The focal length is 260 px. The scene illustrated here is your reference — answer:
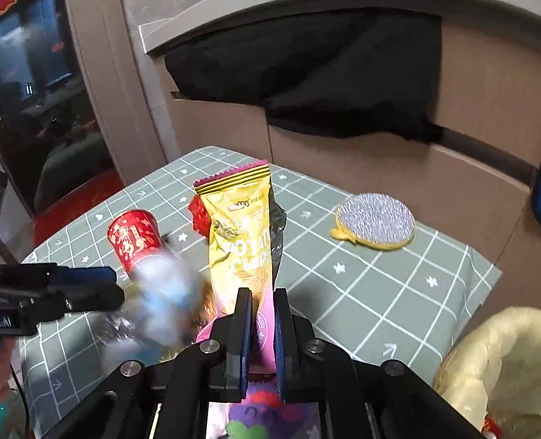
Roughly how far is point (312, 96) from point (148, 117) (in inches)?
25.40

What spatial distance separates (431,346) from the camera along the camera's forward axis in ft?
0.60

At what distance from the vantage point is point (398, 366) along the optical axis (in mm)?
65

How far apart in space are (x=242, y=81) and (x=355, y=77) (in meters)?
0.23

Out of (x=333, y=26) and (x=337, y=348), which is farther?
(x=333, y=26)

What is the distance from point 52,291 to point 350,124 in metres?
0.36

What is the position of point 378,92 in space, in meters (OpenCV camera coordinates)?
(0.120, -0.140, 0.243)

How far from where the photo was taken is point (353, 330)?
0.22m

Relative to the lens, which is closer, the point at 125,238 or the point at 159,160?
the point at 125,238

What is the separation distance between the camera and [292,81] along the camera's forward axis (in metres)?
0.35

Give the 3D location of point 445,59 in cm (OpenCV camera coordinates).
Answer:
(18.6, -17.0, 18.6)

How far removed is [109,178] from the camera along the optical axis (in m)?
1.70

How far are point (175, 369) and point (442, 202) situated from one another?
0.34 meters

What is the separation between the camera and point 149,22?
0.57 metres

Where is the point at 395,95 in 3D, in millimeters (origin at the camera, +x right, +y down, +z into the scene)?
(133, -132, 230)

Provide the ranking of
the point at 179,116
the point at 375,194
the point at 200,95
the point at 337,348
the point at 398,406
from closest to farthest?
the point at 398,406
the point at 337,348
the point at 375,194
the point at 200,95
the point at 179,116

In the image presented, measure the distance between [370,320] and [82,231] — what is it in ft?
1.56

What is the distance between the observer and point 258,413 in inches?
5.60

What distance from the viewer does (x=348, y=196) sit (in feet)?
1.25

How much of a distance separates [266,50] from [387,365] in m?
0.41

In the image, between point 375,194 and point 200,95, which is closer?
point 375,194

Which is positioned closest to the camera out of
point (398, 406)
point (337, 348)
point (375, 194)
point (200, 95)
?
point (398, 406)

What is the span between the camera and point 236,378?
0.07 metres
